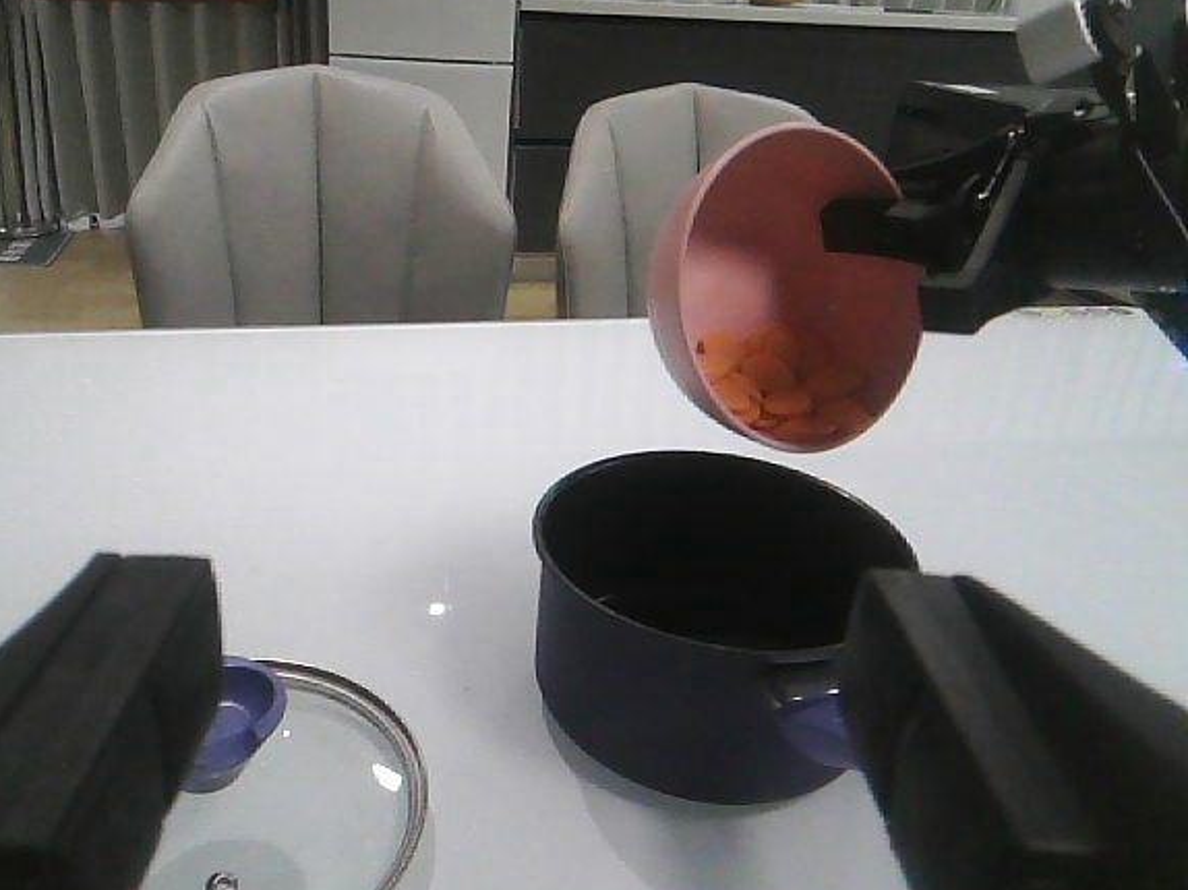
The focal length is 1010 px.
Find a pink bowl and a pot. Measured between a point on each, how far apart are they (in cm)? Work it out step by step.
Pink bowl: pixel (744, 268), depth ≈ 45.6 cm
Pot: pixel (702, 570), depth ≈ 55.1 cm
Gap across the image ≈ 15.2 cm
Depth gap = 55.1 − 45.6 = 9.5 cm
Distance = √(gap across the image² + depth gap²) = √(15.2² + 9.5²) = 17.9 cm
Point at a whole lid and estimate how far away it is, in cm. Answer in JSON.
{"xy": [299, 849], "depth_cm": 40.1}
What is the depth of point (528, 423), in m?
0.769
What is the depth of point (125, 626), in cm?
9.1
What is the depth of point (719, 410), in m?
0.392
